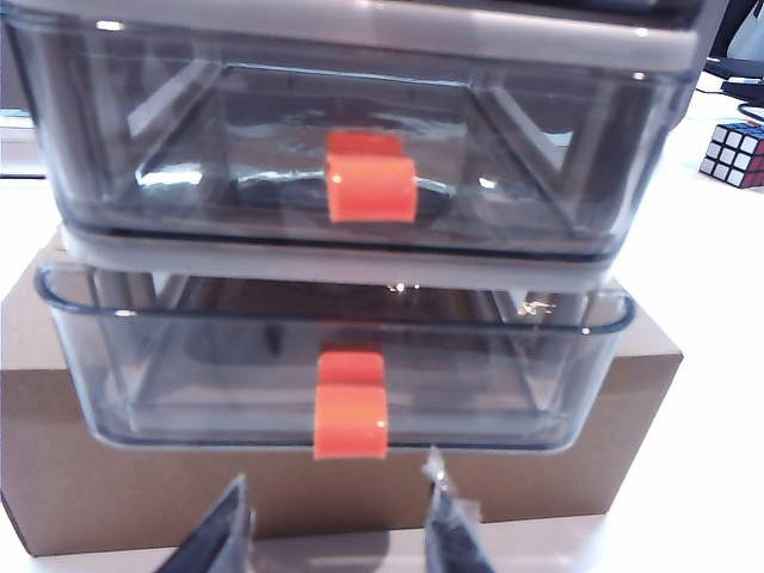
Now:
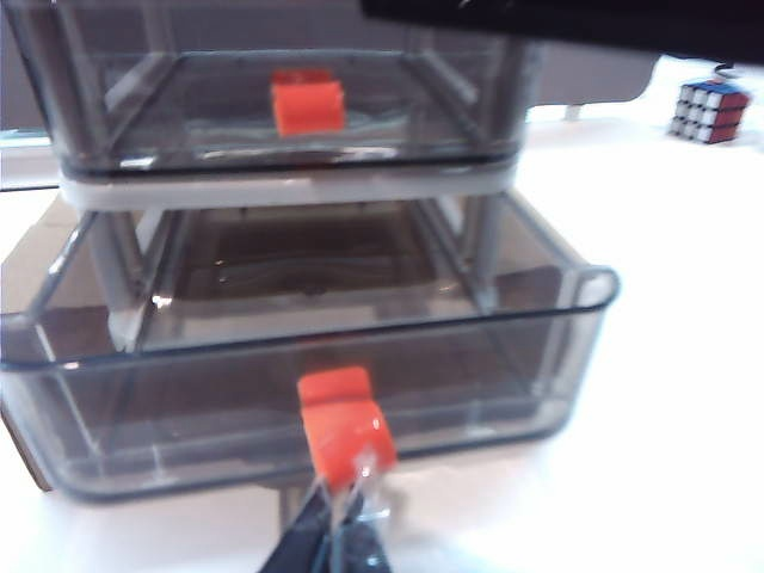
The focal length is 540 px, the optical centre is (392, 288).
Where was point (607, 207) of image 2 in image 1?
[648, 247]
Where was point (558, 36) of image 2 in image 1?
moved
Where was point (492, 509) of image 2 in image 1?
out of view
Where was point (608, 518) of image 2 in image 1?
out of view
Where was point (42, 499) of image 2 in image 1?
[30, 561]
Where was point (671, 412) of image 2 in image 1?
[734, 502]
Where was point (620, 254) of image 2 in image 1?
[666, 304]
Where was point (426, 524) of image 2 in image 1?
out of view
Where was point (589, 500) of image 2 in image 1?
out of view
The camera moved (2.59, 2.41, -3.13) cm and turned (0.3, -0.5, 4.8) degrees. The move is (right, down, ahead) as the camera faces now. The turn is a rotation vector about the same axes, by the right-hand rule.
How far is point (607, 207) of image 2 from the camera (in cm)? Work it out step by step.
Match in image 1: (648, 247)
Lens distortion: small
Without the rotation = (648, 247) rotated by (-0.3, 0.5, -4.8) degrees = (649, 228)
Parallax in x = 649 − 607 = 42 px
Pixels from centre = 649 − 392 = 257 px
Depth = (focal length × move right − pixels from centre × move ahead) / parallax = (540 × 2.59 − 257 × (-3.13)) / 42 = (1398.6 − (-804.41)) / 42 = 2203.01 / 42 = 52.5 cm
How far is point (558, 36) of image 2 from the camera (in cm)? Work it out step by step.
Match in image 1: it moved, so can't triangulate
Depth ≈ 11.2 cm
